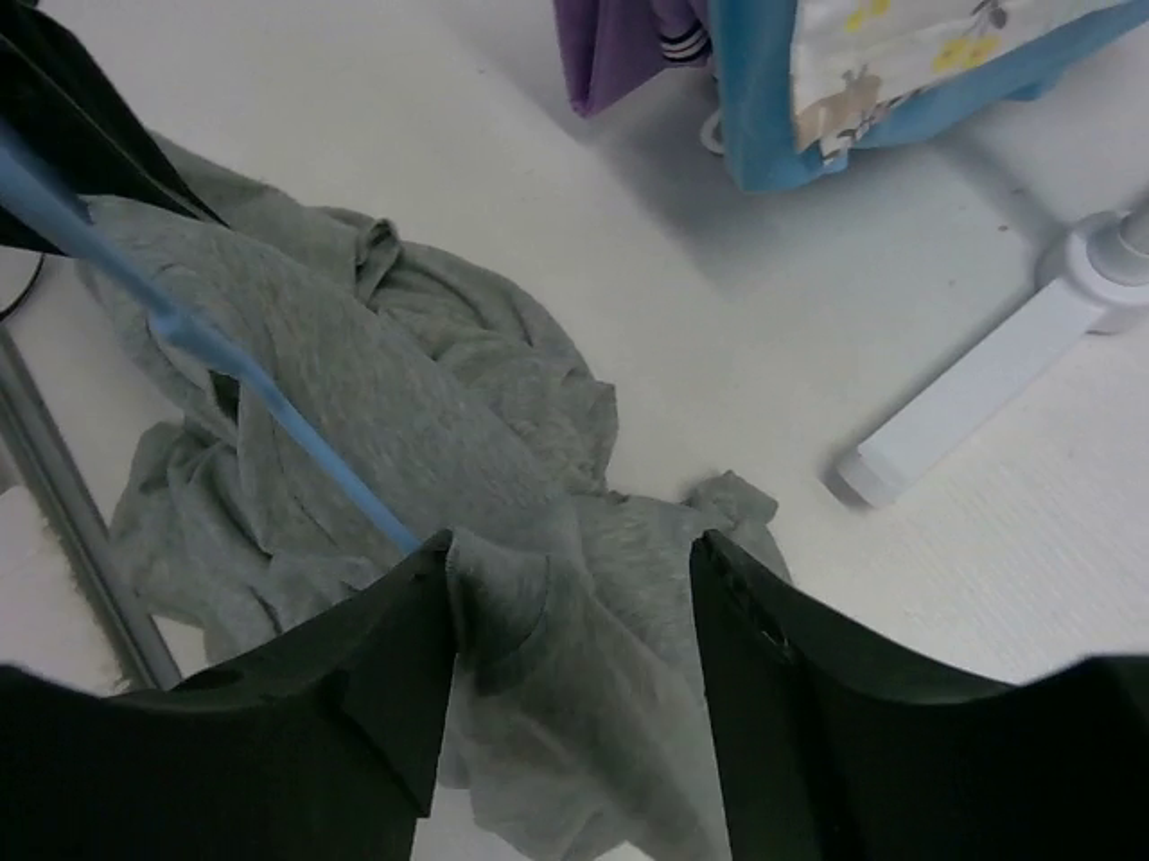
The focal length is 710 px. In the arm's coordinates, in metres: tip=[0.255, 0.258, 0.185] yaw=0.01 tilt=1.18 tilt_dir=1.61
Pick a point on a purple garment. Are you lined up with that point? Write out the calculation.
Purple garment: at (607, 36)
Going straight down, the gripper lands at: (610, 620)
Gap right in the picture ≈ 0.009 m
Gap up in the picture ≈ 0.266 m
Picture right, in the arm's axes = (cos(yaw), sin(yaw)) = (cos(0.01), sin(0.01)) = (1.000, 0.010)
Picture up, in the arm's axes = (-sin(yaw), cos(yaw)) = (-0.010, 1.000)
Move = gap right × picture right + gap up × picture up = 0.009 × (1.000, 0.010) + 0.266 × (-0.010, 1.000) = (0.006, 0.266) m
Target = tip + move = (0.255, 0.258) + (0.006, 0.266) = (0.261, 0.524) m
Length of the move = √(0.006² + 0.266²) = 0.266 m
Lined up (within 0.02 m)? 0.266 ≥ 0.02, so no
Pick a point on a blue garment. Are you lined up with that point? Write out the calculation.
Blue garment: at (751, 31)
Going straight down, the gripper lands at: (610, 620)
Gap right in the picture ≈ 0.065 m
Gap up in the picture ≈ 0.208 m
Picture right, in the arm's axes = (cos(yaw), sin(yaw)) = (cos(0.01), sin(0.01)) = (1.000, 0.010)
Picture up, in the arm's axes = (-sin(yaw), cos(yaw)) = (-0.010, 1.000)
Move = gap right × picture right + gap up × picture up = 0.065 × (1.000, 0.010) + 0.208 × (-0.010, 1.000) = (0.063, 0.209) m
Target = tip + move = (0.255, 0.258) + (0.063, 0.209) = (0.318, 0.467) m
Length of the move = √(0.063² + 0.209²) = 0.218 m
Lined up (within 0.02 m)? 0.218 ≥ 0.02, so no
